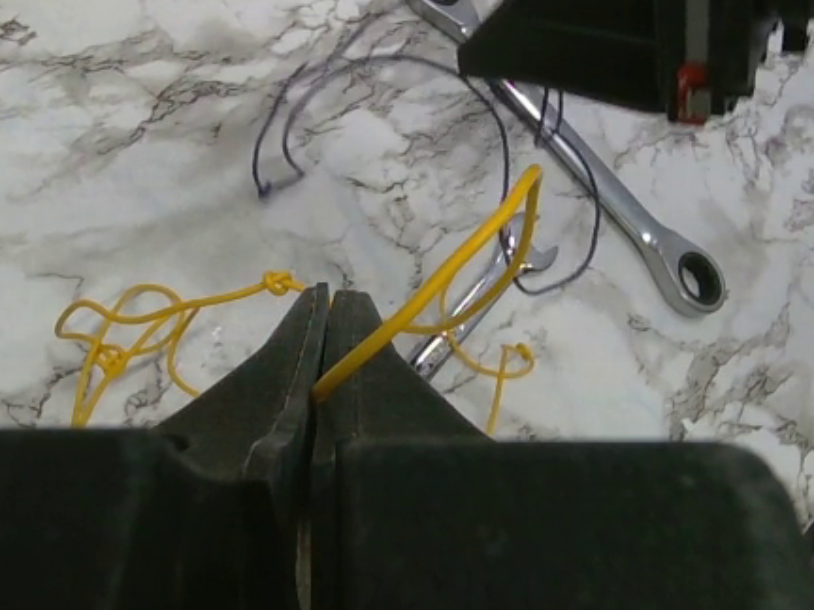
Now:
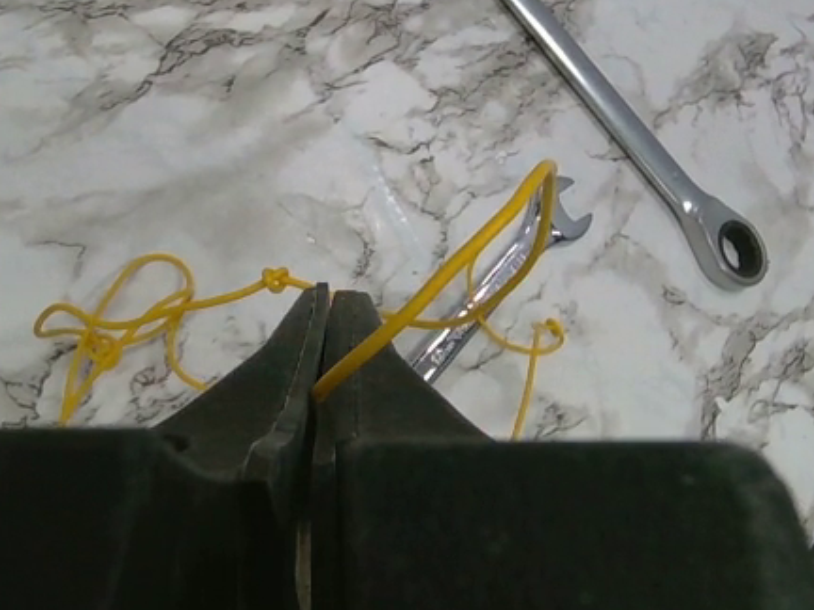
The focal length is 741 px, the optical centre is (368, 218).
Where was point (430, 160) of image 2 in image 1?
[404, 199]
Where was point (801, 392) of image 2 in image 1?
[765, 414]
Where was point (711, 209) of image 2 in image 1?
[670, 242]
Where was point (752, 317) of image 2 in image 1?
[715, 343]
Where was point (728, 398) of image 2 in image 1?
[694, 419]
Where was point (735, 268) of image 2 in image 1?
[696, 296]
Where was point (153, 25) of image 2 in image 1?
[146, 77]
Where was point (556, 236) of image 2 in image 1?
[525, 268]
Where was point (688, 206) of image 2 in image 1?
[648, 237]
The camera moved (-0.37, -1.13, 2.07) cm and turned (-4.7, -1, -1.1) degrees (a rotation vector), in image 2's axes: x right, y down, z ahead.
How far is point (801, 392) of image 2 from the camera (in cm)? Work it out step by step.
Same point in image 1: (765, 414)
Lens distortion: small
Without the rotation = (765, 414) rotated by (4.7, 1, 1.1) degrees = (771, 359)
Shift in y = 359 - 392 = -33 px
Pixels from centre = 359 - 218 = 141 px
Depth = (focal length * move down - pixels from centre * move ahead) / shift = (741 * (-1.13) - 141 * 2.07) / (-33) = (-837.33 - 291.87) / (-33) = -1129.2 / (-33) = 34.2 cm
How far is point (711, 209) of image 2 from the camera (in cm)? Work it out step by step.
Same point in image 1: (670, 242)
Lens distortion: small
Without the rotation = (670, 242) rotated by (4.7, 1, 1.1) degrees = (685, 187)
Shift in x = 685 - 711 = -26 px
Pixels from centre = 685 - 368 = 317 px
Depth = (focal length * move right - pixels from centre * move ahead) / shift = (741 * (-0.37) - 317 * 2.07) / (-26) = (-274.17 - 656.19) / (-26) = -930.36 / (-26) = 35.8 cm
